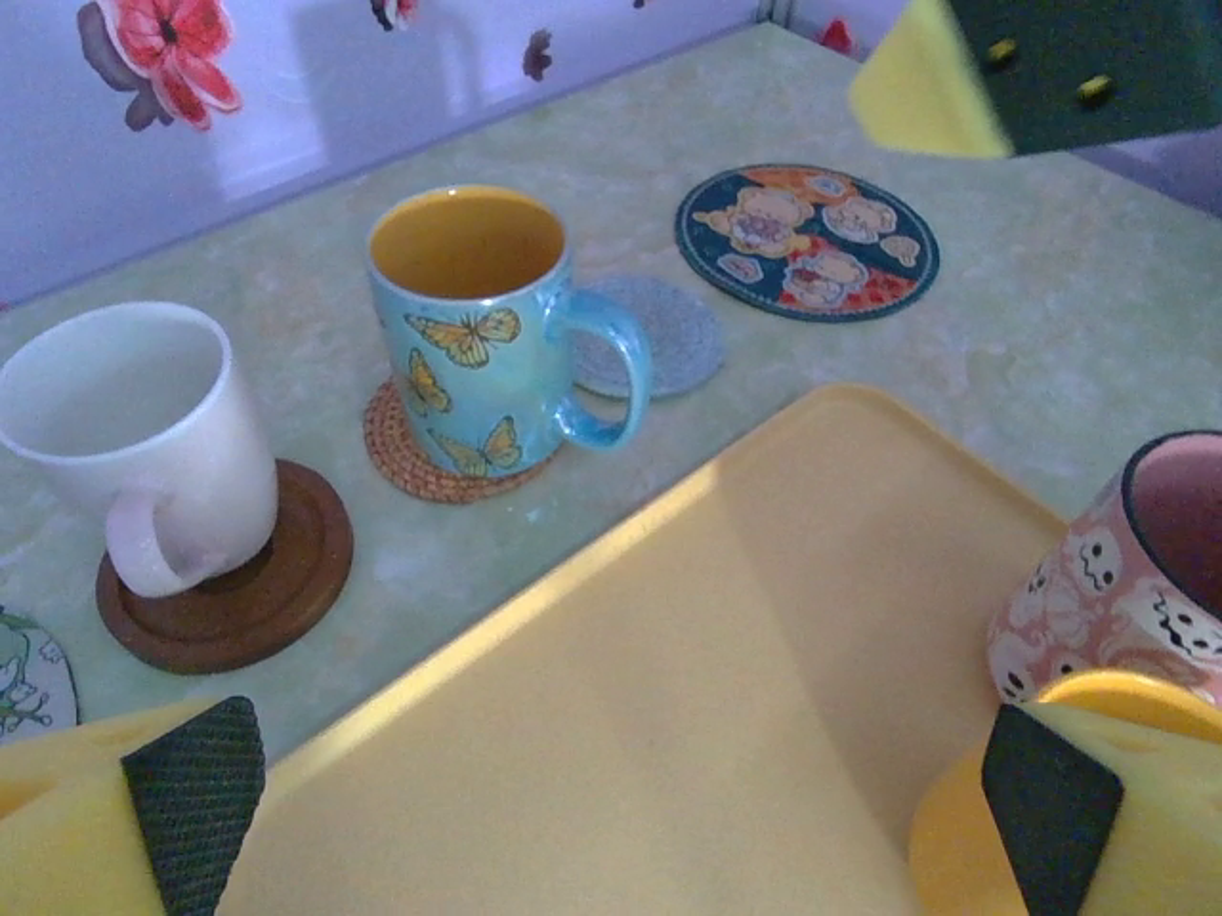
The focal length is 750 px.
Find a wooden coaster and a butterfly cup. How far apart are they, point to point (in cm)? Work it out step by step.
Wooden coaster: at (214, 628), depth ≈ 31.8 cm
Butterfly cup: at (478, 304), depth ≈ 28.7 cm
Gap across the image ≈ 17.7 cm
Depth gap = 31.8 - 28.7 = 3.1 cm
Distance = √(gap across the image² + depth gap²) = √(17.7² + 3.1²) = 18.0 cm
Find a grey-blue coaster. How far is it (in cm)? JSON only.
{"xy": [680, 325], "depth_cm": 45.4}
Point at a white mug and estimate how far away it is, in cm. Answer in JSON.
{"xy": [125, 399], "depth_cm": 30.7}
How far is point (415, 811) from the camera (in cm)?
28.0
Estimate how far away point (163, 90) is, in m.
0.47
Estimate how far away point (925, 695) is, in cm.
31.6
